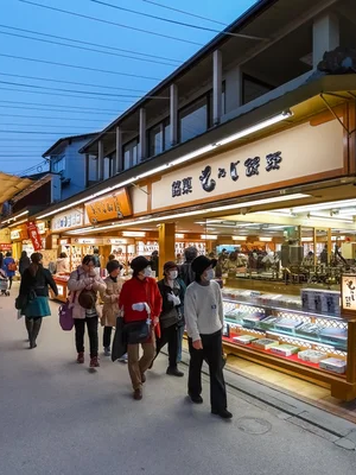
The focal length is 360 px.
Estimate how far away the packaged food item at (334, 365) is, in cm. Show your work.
Endpoints: (319, 361), (345, 367)
Physical size ~ 39.4 cm
Apparent size = sqrt((345 - 319)**2 + (367 - 361)**2) = 27 px
Depth = focal length * physical size / apparent size = 360 * 39.4 / 27 = 525.3 cm
